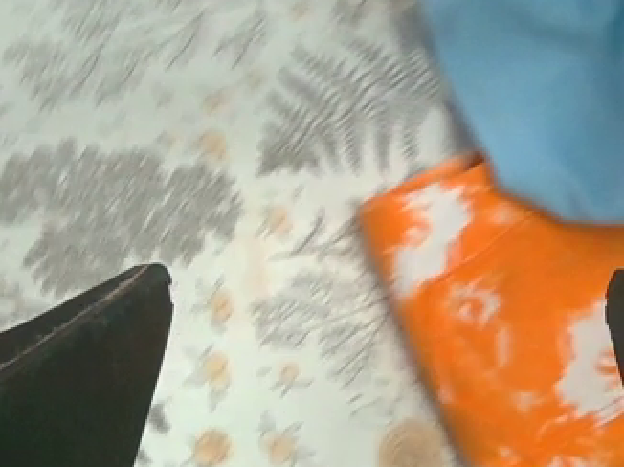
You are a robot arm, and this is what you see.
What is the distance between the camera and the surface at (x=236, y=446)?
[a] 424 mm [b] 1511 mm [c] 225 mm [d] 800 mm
a

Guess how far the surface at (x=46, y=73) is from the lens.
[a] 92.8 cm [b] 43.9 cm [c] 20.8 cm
b

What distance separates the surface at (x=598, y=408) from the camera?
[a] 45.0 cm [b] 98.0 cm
a

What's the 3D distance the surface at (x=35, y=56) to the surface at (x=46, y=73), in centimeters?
1.2 cm

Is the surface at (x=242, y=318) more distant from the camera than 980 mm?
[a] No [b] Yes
a

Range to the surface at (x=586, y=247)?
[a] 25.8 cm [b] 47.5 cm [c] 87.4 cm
b

